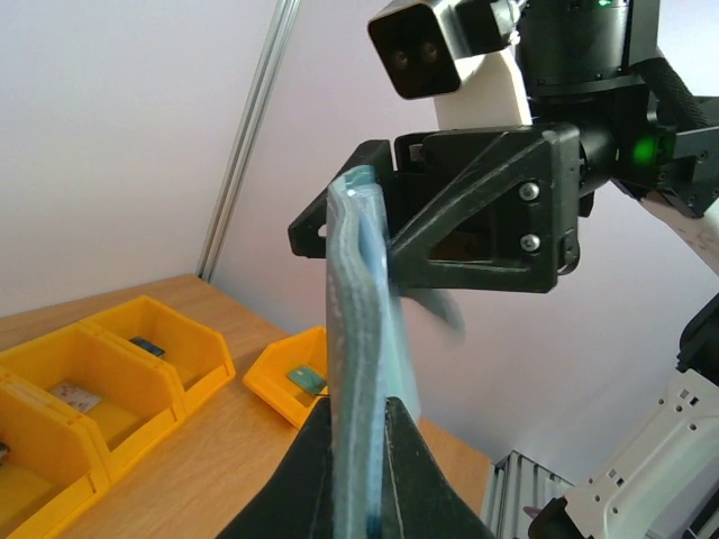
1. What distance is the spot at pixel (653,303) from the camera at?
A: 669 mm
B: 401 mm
A: 669 mm
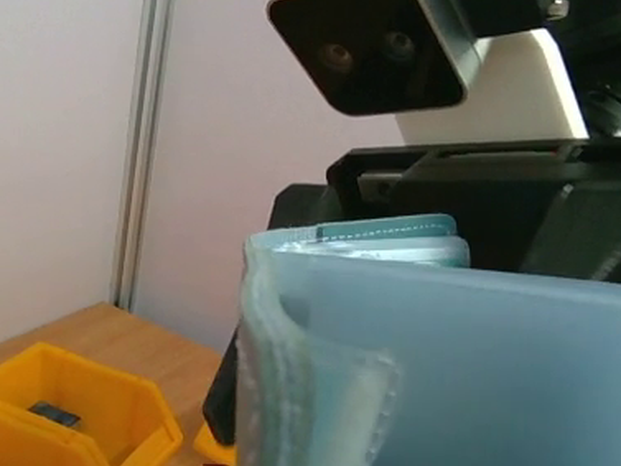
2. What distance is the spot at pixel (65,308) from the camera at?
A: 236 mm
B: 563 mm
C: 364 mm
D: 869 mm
D: 869 mm
